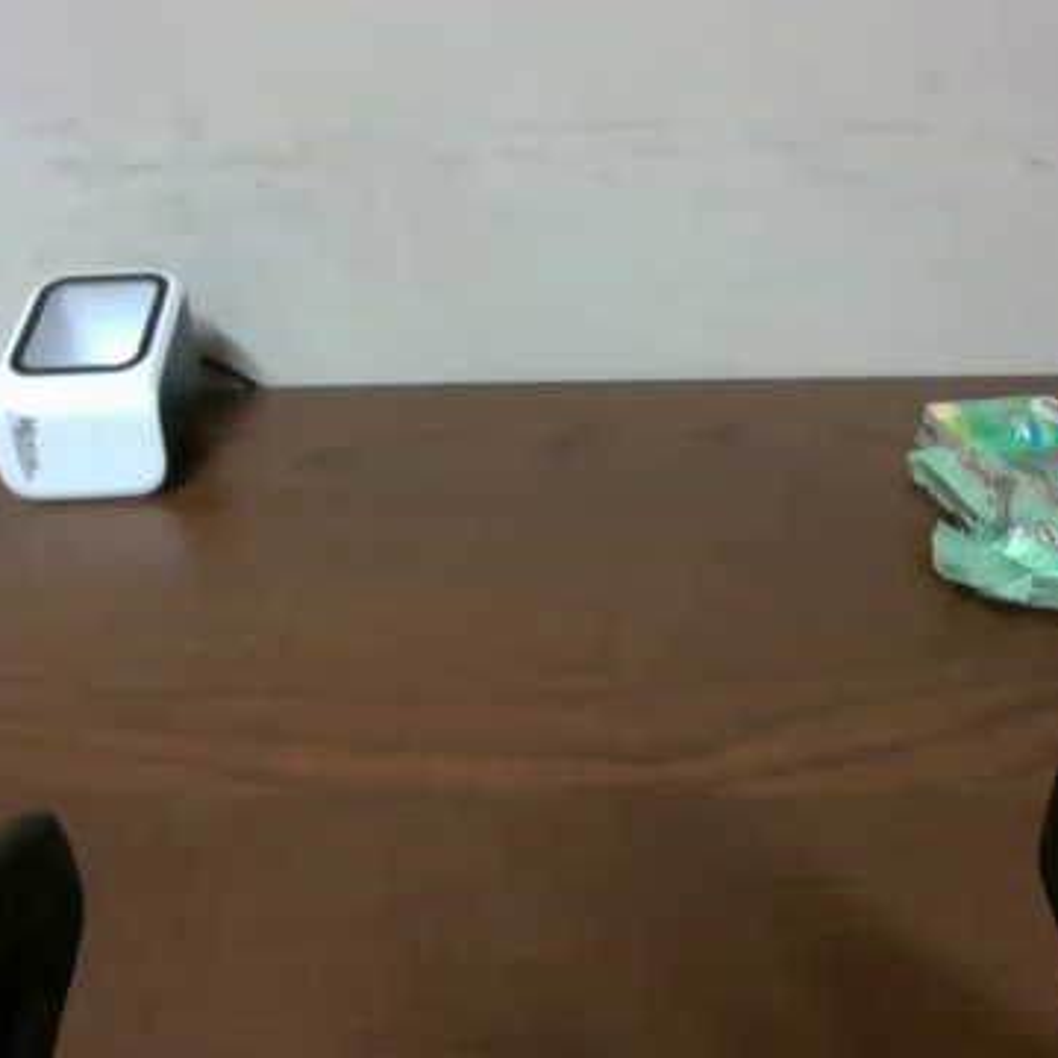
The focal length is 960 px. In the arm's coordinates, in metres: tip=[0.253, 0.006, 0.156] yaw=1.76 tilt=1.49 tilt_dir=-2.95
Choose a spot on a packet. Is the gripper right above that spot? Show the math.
Packet: at (1012, 553)
Spot straight below the gripper: below the image
Error right in the image: about 0.190 m
Error up in the image: about 0.262 m
Image right, in the arm's axes = (cos(yaw), sin(yaw)) = (cos(1.76), sin(1.76)) = (-0.188, 0.982)
Image up, in the arm's axes = (-sin(yaw), cos(yaw)) = (-0.982, -0.188)
Move = error right * image right + error up * image up = 0.190 * (-0.188, 0.982) + 0.262 * (-0.982, -0.188) = (-0.293, 0.137) m
Target = tip + move = (0.253, 0.006) + (-0.293, 0.137) = (-0.040, 0.143) m
Length of the move = sqrt((-0.293)^2 + 0.137^2) = 0.323 m
Lined up (within 0.02 m)? 0.323 >= 0.02, so no
